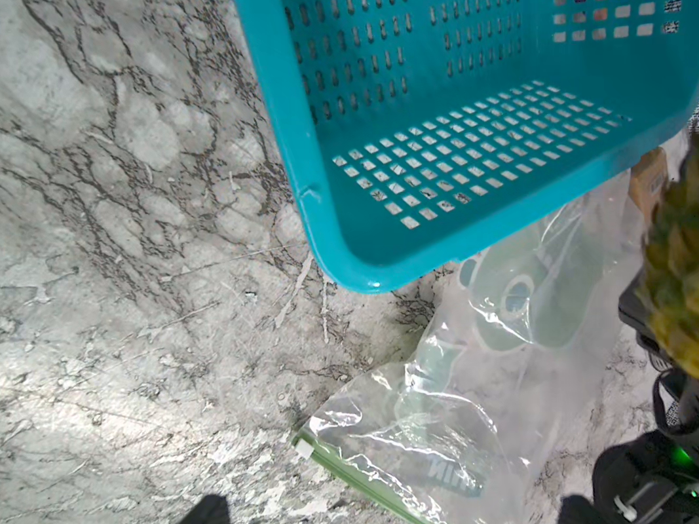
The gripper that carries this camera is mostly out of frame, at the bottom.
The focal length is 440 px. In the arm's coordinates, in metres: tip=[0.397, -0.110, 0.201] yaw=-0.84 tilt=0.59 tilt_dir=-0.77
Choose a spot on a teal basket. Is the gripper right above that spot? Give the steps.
Teal basket: at (479, 16)
Going straight down, the gripper lands at: (190, 236)
Error right in the picture ≈ 0.192 m
Error up in the picture ≈ 0.105 m
Picture right, in the arm's axes = (cos(yaw), sin(yaw)) = (cos(-0.84), sin(-0.84)) = (0.667, -0.745)
Picture up, in the arm's axes = (-sin(yaw), cos(yaw)) = (0.745, 0.667)
Move = error right × picture right + error up × picture up = 0.192 × (0.667, -0.745) + 0.105 × (0.745, 0.667) = (0.206, -0.073) m
Target = tip + move = (0.397, -0.110) + (0.206, -0.073) = (0.603, -0.183) m
Distance to move = √(0.206² + (-0.073)²) = 0.219 m
Lined up (within 0.02 m)? 0.219 ≥ 0.02, so no
